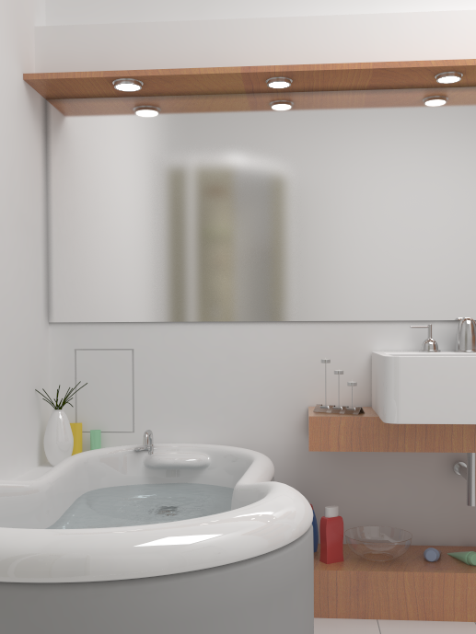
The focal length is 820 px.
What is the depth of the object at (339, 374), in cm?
296.4
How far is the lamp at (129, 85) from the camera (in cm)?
302.4
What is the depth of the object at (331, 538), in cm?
295.8
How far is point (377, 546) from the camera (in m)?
2.95
